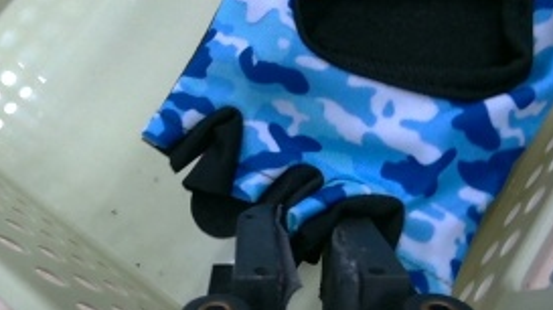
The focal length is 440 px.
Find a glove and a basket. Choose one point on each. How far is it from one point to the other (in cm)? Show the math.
Glove: at (359, 102), depth ~ 10.1 cm
Basket: at (11, 65), depth ~ 22.0 cm
Gap in the image plane ~ 15.7 cm
Depth gap = 22.0 - 10.1 = 11.9 cm
Total distance = sqrt(gap in the image plane**2 + depth gap**2) = sqrt(15.7**2 + 11.9**2) = 19.7 cm
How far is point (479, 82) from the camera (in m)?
0.103
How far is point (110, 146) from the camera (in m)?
0.197
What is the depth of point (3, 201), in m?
0.154
